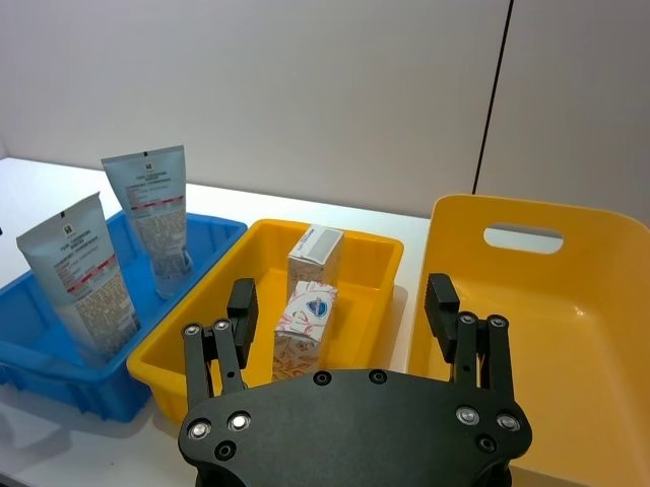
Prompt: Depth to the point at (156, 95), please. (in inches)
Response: 25.1 inches or so.

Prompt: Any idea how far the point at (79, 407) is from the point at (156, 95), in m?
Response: About 0.485 meters.

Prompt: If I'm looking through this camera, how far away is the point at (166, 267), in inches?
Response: It's 15.8 inches away.

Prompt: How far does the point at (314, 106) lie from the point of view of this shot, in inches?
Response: The depth is 22.0 inches.

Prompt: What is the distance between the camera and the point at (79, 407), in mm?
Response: The point at (79, 407) sits about 339 millimeters away.

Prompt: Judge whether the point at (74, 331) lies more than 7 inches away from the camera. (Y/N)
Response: Y

